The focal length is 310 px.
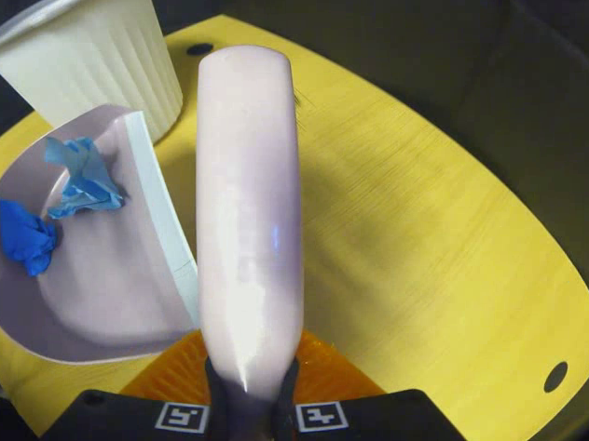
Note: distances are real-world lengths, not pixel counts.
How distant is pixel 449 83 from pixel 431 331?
30.5 centimetres

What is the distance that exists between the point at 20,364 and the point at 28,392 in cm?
4.5

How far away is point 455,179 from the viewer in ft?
1.073

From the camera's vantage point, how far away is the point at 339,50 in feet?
1.199

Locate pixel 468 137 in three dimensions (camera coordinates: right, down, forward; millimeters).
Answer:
(227, -114, 322)

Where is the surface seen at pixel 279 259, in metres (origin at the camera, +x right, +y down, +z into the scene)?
(-0.005, 0.015, 0.100)

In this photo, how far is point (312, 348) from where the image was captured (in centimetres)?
11.5

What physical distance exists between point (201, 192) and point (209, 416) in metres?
0.084

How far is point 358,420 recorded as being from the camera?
0.207 feet

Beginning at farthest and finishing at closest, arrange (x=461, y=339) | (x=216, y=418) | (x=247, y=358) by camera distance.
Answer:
(x=461, y=339), (x=247, y=358), (x=216, y=418)

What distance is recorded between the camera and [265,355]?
95 mm

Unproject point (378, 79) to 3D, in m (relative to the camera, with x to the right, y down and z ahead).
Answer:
(0.126, -0.217, 0.363)

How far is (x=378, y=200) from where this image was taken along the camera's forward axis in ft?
1.004

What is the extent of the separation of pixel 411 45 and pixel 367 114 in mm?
121

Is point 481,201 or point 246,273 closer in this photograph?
point 246,273

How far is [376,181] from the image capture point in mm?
315

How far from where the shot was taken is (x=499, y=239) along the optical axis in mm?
300

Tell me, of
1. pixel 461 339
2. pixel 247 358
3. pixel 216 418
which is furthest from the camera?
pixel 461 339

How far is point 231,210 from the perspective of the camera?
98 mm

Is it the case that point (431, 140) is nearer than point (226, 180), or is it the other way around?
point (226, 180)

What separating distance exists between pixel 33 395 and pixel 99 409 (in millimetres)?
335

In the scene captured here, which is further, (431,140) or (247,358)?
(431,140)

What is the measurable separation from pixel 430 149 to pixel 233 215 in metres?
0.325
